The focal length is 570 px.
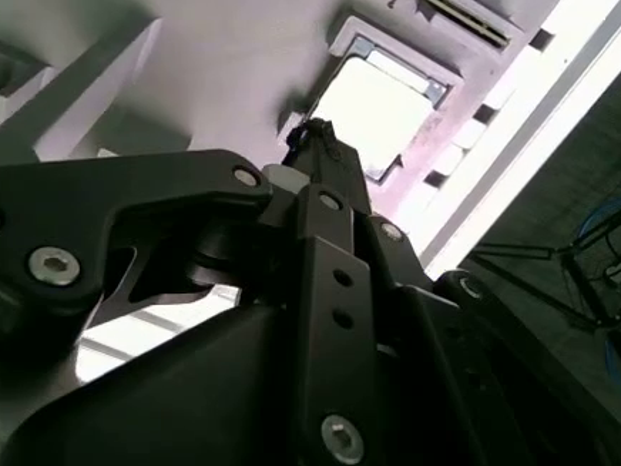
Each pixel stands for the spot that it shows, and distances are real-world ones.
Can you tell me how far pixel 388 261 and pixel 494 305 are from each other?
25 millimetres

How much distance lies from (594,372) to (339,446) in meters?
1.742

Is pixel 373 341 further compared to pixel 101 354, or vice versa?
pixel 101 354

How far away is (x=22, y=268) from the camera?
0.228 feet

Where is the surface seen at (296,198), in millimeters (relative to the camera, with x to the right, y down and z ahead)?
(-3, -8, 126)

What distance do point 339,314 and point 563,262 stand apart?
4.035 ft

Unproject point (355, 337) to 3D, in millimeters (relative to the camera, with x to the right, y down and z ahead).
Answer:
(6, 15, 83)

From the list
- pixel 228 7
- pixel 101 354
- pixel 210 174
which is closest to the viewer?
pixel 210 174

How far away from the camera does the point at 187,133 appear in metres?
0.262

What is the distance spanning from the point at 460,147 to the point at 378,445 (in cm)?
22.7

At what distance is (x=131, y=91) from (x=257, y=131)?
0.060 m

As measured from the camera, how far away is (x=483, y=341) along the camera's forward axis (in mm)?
110

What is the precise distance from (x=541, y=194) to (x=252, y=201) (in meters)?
1.268

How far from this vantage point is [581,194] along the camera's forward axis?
1263mm

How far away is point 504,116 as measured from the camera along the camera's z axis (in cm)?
26.6

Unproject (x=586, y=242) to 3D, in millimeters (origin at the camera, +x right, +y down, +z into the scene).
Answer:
(567, 19, 1187)

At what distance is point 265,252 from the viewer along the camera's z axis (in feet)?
0.372

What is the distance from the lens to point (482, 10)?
0.208 metres

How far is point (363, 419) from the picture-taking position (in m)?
0.070

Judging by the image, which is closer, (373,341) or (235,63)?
(373,341)

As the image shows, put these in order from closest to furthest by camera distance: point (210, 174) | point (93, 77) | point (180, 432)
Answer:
point (180, 432) < point (210, 174) < point (93, 77)

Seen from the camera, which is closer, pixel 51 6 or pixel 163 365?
pixel 163 365

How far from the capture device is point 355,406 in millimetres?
71
